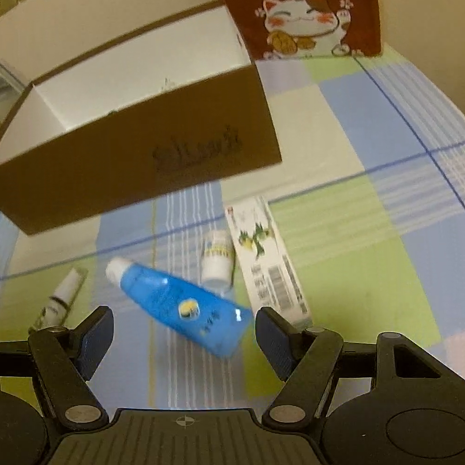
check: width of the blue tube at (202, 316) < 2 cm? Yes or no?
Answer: no
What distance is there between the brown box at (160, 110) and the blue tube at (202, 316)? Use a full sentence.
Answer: As the crow flies, the brown box at (160, 110) to the blue tube at (202, 316) is 18.0 cm.
